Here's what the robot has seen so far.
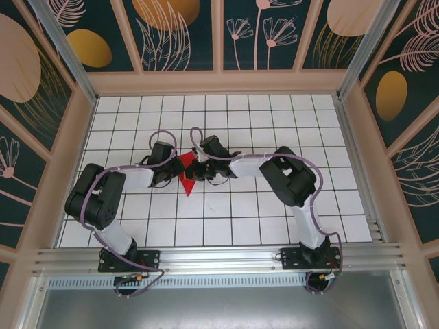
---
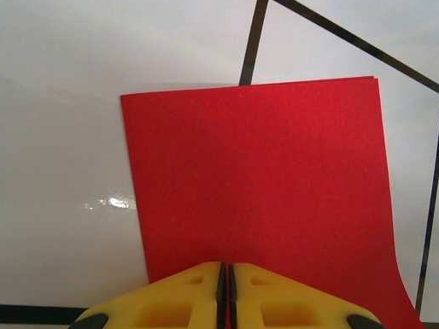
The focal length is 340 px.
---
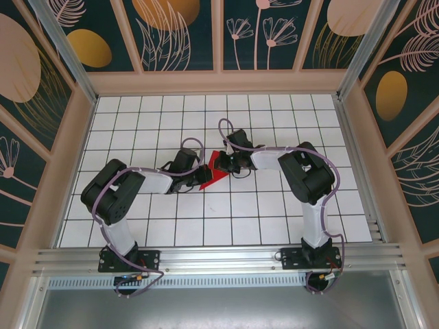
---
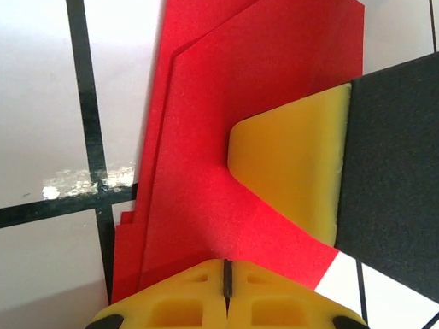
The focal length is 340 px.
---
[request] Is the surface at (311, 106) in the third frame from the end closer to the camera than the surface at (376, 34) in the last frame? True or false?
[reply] true
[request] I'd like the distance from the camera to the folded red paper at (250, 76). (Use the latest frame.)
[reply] 10.6 cm
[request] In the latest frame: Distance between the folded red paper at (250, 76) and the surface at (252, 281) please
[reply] 6.1 cm
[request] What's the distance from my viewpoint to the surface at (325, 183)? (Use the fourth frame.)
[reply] 7.2 cm
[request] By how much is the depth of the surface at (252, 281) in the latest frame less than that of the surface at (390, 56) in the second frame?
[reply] 4.9 cm
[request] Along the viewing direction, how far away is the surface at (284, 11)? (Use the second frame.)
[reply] 10.7 cm
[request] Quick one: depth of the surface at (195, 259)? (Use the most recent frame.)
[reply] 9.4 cm
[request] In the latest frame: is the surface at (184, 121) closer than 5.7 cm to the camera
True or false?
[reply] false
